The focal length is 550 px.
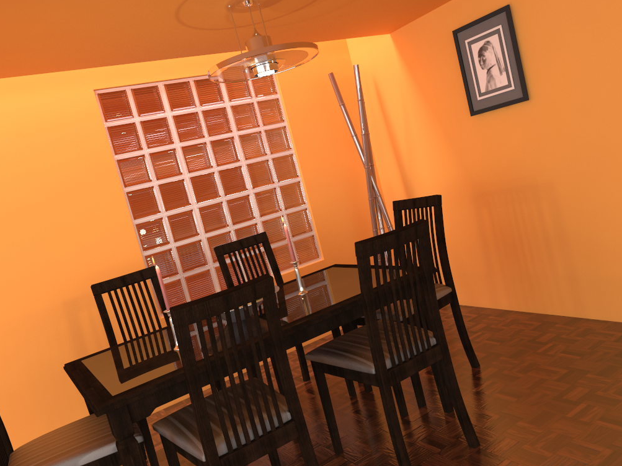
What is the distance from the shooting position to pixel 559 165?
2606mm

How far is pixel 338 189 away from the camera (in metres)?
3.58

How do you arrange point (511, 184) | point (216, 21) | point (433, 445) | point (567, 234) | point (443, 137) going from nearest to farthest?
point (433, 445), point (216, 21), point (567, 234), point (511, 184), point (443, 137)

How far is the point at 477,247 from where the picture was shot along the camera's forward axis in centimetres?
318

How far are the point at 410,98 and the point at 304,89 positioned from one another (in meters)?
0.67

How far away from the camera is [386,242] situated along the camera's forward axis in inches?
65.0

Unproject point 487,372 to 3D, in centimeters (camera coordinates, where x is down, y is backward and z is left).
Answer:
(61, -239, -77)

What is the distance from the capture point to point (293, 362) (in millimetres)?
3160

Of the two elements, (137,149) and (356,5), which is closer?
(356,5)

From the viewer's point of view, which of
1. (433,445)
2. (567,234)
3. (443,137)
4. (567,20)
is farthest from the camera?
(443,137)

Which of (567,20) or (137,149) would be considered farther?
(137,149)

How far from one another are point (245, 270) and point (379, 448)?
1.07m

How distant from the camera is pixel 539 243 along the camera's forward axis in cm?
282

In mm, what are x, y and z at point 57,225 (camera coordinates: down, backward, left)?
(-38, -2725, 1254)

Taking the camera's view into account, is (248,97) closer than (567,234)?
No

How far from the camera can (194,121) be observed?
312 centimetres

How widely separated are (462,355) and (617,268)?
2.65 ft

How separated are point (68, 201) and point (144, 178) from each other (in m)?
0.40

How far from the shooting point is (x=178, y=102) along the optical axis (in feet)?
10.1

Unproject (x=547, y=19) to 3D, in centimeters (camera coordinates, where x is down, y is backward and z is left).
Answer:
(-96, -246, -106)

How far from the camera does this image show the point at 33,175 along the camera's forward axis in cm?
268

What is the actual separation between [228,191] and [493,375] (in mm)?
1749

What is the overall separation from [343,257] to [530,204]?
1239 mm
